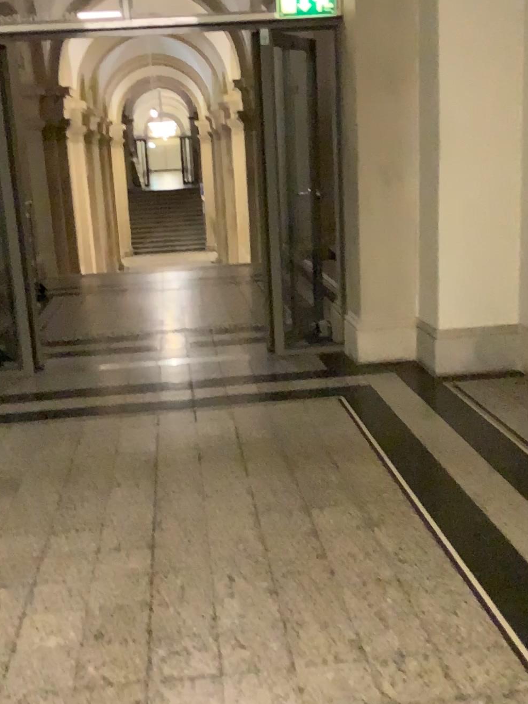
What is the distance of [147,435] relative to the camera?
14.2 feet

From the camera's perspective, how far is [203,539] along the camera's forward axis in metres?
3.12

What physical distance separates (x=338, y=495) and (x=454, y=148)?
245 cm

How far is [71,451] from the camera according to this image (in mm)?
4123

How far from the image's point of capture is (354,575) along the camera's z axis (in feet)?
9.24

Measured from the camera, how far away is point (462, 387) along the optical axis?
15.8 ft

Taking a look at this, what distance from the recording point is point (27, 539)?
317cm

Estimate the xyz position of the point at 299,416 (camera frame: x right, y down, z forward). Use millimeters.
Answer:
(186, 342, 4536)

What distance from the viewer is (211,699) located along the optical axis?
221 centimetres

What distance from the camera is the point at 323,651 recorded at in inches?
94.7

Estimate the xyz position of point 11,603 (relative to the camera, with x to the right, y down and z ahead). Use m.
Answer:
(-0.81, 0.81, 2.71)

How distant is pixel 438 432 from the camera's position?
4156 millimetres

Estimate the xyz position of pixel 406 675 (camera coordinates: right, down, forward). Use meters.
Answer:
(0.38, 0.86, 2.28)
